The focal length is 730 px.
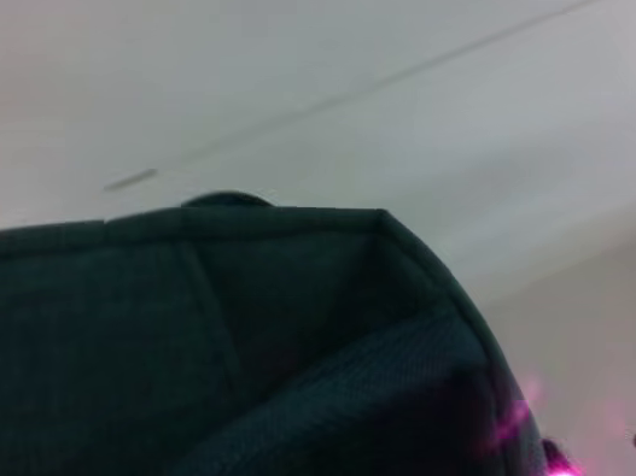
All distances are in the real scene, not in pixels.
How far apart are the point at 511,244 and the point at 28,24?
0.959 meters

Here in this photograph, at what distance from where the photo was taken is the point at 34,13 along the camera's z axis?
0.414 m

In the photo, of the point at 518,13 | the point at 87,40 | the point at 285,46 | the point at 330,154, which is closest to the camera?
the point at 87,40

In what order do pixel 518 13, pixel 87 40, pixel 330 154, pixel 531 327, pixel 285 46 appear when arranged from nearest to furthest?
pixel 87 40 < pixel 285 46 < pixel 518 13 < pixel 330 154 < pixel 531 327

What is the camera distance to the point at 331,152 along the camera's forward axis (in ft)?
2.294

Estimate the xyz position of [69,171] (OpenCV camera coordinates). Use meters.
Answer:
(-0.193, -0.052, 0.564)

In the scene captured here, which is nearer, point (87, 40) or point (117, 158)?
point (87, 40)

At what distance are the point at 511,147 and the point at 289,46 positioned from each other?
41.2cm

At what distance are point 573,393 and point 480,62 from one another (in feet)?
3.600

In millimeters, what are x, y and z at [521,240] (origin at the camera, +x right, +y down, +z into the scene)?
(337, 4, 1238)

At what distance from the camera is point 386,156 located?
2.477 feet

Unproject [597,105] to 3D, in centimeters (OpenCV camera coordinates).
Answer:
(31.2, -14.9, 84.0)

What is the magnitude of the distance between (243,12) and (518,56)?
11.96 inches

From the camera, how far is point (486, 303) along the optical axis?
62.62 inches

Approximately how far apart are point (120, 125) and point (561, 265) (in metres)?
1.189

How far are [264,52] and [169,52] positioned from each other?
0.073m

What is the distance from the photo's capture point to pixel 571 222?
1247 millimetres

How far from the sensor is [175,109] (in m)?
0.543

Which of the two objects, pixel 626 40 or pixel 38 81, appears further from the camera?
pixel 626 40

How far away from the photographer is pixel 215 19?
474 millimetres

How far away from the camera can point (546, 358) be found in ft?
5.188

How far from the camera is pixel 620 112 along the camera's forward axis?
2.908 feet

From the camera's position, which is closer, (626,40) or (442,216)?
(626,40)
